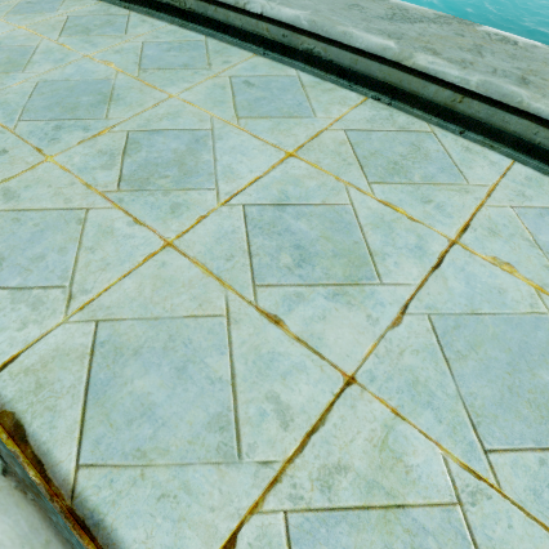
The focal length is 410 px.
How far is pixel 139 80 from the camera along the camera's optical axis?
262 cm

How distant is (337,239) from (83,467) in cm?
126

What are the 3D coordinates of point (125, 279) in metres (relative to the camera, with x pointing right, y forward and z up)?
(-0.59, 1.61, -0.02)

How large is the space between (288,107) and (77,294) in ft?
5.34

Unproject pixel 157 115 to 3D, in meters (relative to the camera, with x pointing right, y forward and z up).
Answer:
(-0.68, 2.35, 0.92)

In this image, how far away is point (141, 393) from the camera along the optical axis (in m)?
1.33

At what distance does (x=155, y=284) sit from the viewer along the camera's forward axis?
5.25 feet

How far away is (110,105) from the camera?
242cm

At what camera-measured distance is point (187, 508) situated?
3.78 ft

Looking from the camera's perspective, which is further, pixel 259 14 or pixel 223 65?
pixel 223 65

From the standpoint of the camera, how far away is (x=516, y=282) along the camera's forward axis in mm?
1741

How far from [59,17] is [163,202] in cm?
266

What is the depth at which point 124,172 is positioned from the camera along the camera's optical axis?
6.62 ft

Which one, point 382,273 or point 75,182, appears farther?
point 75,182

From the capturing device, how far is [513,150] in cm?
223

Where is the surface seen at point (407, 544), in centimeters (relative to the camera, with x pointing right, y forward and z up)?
(36, 116, -74)

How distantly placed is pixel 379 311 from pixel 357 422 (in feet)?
1.45

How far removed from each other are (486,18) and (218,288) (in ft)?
133

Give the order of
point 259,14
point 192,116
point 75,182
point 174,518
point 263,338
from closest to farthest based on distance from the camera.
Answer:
point 174,518, point 263,338, point 75,182, point 192,116, point 259,14

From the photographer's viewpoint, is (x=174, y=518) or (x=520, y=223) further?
(x=520, y=223)

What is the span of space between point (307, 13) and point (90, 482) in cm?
266

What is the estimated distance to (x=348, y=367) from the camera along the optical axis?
4.75 ft

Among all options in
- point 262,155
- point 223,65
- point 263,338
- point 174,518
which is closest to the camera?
point 174,518
